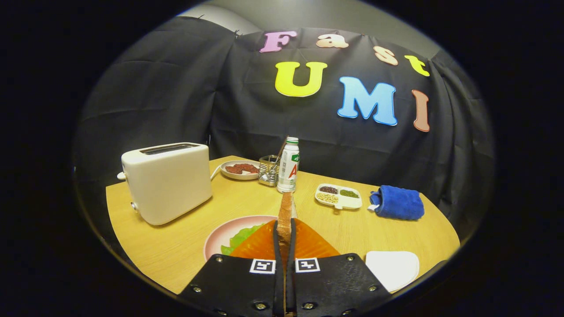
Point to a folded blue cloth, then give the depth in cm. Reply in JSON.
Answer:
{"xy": [398, 202], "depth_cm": 33.4}

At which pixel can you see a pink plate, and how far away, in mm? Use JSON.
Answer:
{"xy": [220, 235], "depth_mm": 220}

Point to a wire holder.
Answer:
[269, 170]

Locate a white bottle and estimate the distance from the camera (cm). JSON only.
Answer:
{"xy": [288, 165], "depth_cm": 44.8}

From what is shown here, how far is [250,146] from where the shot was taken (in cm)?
88.8

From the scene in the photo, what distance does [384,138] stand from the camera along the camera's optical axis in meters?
0.635

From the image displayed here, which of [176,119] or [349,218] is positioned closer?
[349,218]

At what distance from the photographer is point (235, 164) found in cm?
65.0

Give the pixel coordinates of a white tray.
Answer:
[392,267]

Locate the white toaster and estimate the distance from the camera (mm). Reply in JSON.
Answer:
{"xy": [167, 182], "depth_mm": 219}

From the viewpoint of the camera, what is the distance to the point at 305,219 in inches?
13.55

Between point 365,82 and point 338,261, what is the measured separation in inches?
35.93

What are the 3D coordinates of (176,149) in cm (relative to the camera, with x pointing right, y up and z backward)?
(-25.8, 4.0, -26.7)

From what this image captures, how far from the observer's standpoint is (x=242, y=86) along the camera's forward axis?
0.833 m

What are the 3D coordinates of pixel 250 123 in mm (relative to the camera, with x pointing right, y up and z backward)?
(-229, 296, -861)

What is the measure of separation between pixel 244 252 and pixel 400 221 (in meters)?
0.467

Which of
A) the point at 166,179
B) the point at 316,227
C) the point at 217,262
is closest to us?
the point at 217,262

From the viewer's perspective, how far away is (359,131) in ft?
2.211

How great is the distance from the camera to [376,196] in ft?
1.392

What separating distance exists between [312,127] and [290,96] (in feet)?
0.822

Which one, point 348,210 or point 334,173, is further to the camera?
point 334,173

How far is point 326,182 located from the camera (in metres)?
0.594

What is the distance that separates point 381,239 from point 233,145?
0.971m
